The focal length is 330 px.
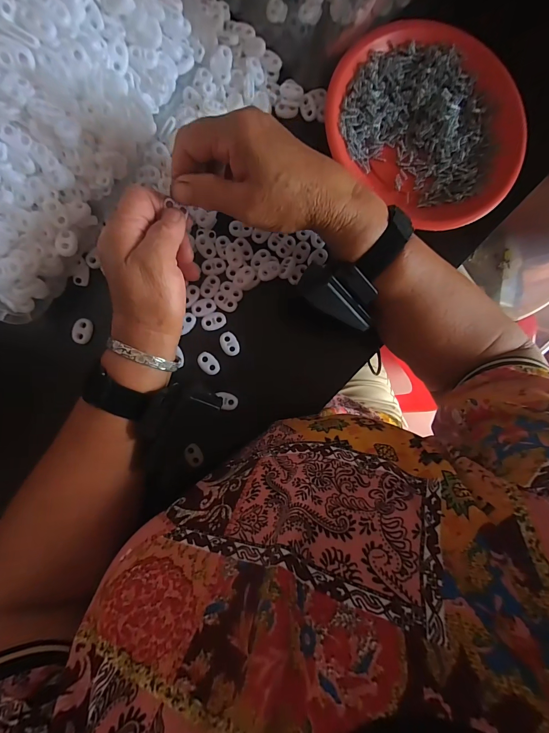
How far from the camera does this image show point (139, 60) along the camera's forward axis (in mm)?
264

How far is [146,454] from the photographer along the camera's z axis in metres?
0.247

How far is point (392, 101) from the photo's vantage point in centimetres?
31.9

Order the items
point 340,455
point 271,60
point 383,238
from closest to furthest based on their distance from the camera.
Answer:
point 340,455
point 383,238
point 271,60

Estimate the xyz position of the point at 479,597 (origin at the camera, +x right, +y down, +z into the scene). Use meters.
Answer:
(0.088, 0.099, 0.143)

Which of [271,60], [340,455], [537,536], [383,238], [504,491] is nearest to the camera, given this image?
[537,536]

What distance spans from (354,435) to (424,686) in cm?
12.8

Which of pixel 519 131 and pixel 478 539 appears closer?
pixel 478 539

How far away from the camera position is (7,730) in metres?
0.160

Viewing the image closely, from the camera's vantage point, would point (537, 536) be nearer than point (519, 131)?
Yes

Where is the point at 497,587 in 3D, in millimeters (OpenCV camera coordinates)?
(97, 96, 144)

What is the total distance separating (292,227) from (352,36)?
0.214 metres

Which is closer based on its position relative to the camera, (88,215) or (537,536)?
(537,536)

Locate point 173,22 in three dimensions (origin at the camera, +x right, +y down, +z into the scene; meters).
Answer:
(-0.081, -0.277, 0.267)

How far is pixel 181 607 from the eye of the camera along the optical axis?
172 mm

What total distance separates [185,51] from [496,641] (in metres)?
0.437

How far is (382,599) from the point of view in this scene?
0.512 ft

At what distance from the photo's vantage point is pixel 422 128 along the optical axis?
0.324 m

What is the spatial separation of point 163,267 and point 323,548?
0.194m

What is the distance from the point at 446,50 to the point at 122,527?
0.511 m

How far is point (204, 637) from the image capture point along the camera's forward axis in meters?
0.159

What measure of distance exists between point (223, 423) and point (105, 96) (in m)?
0.287

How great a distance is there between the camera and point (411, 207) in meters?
0.331
